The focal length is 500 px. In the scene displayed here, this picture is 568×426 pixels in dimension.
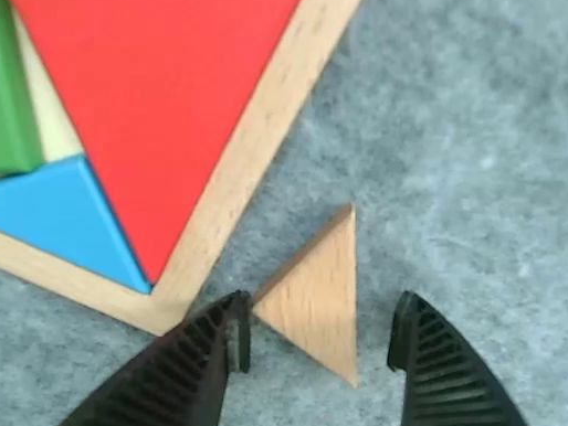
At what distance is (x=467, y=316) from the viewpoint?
0.126 m

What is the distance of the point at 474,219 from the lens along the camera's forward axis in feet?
0.377

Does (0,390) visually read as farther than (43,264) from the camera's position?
Yes

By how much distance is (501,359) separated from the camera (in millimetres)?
131

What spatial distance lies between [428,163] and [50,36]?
0.261 feet

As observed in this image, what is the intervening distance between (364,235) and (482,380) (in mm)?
41

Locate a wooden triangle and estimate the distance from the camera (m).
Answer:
[317, 296], 0.110 m

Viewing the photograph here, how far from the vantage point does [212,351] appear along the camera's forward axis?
0.100m

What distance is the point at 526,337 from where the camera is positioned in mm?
128

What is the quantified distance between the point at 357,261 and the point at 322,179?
0.023 metres

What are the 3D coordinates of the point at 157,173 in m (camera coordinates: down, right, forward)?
(-0.008, -0.026, 0.102)

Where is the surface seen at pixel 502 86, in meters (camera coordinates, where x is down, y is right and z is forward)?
(-0.026, 0.045, 0.103)

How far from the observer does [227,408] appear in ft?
0.460

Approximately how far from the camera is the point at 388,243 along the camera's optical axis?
118mm

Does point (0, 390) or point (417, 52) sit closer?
point (417, 52)

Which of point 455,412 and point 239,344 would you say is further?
point 239,344

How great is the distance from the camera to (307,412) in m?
0.140

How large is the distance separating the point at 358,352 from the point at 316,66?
76mm
